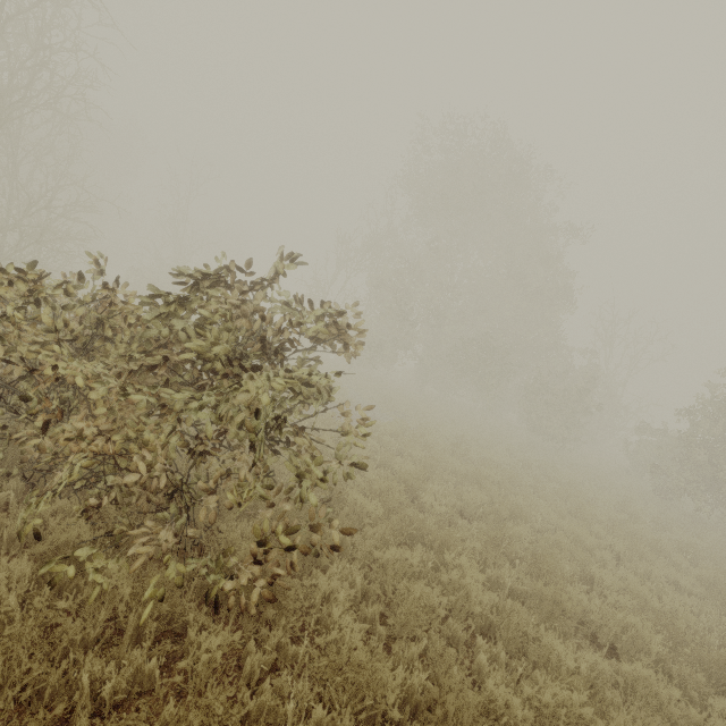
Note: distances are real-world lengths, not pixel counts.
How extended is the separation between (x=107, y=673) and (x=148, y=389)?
222cm

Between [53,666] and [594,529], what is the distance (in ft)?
34.6

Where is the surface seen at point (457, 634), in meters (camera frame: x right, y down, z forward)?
(1.17, 3.35, 4.48)

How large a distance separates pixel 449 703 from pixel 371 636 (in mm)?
985

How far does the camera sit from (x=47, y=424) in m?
3.01

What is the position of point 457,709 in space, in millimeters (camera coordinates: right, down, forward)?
(875, 3202, 3354)

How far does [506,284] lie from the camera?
24.5 m

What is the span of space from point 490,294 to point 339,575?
23711mm

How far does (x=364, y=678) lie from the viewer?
319cm

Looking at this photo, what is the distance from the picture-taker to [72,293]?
12.4 ft

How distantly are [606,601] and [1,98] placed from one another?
21.0 meters

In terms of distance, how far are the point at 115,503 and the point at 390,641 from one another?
351 cm

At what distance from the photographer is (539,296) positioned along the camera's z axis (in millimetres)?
22172

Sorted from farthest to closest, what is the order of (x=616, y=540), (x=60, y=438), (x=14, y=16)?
(x=14, y=16)
(x=616, y=540)
(x=60, y=438)

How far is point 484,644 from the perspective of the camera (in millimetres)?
4398

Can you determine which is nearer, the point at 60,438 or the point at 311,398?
the point at 60,438

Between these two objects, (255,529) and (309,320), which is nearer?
(255,529)

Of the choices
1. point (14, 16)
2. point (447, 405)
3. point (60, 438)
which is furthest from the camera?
point (447, 405)

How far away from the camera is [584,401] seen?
68.0 feet

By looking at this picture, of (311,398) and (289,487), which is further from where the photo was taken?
(311,398)

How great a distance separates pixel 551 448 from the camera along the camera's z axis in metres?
22.2

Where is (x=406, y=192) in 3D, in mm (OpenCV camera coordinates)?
(3028, -11839, 25172)

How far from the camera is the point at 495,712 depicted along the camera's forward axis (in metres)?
3.49
